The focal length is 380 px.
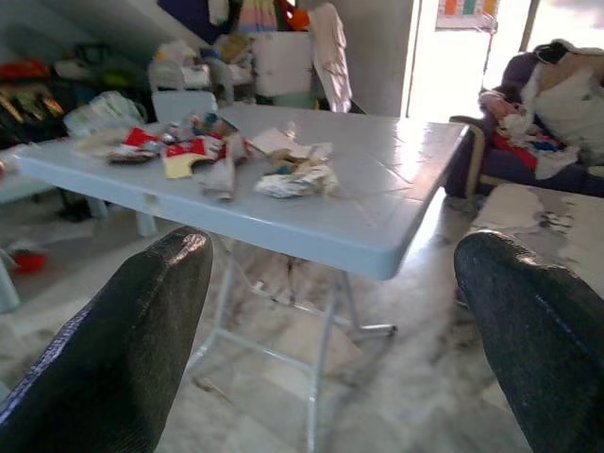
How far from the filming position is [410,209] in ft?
1.60

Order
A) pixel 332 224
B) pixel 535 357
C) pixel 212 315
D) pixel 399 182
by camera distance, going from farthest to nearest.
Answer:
pixel 212 315, pixel 399 182, pixel 332 224, pixel 535 357

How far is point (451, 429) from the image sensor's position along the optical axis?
96.4 cm

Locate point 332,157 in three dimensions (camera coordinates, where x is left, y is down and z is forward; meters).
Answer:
(-0.057, -0.119, 0.700)

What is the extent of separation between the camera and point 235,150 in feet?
2.07

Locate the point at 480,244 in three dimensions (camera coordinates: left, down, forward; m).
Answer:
(-0.044, 0.006, 0.095)

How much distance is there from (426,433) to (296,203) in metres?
0.78

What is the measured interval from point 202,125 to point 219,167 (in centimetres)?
18.6

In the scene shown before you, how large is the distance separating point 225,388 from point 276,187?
0.80m

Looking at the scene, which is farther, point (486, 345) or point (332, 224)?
point (332, 224)

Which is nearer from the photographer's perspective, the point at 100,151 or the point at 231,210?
the point at 231,210

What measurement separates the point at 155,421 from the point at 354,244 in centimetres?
35.1

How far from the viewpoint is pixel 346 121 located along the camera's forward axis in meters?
1.02

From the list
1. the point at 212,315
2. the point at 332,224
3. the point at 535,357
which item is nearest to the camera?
the point at 535,357

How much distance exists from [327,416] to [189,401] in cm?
37.9

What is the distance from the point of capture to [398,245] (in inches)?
16.03

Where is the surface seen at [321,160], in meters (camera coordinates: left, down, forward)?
(-0.033, -0.104, 0.649)

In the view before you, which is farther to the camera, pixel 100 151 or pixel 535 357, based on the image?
pixel 100 151

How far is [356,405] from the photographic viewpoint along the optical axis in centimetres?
103.2

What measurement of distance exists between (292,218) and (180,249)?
37.5 centimetres

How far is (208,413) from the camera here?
3.336 feet

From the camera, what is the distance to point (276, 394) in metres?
1.07

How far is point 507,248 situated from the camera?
88 millimetres
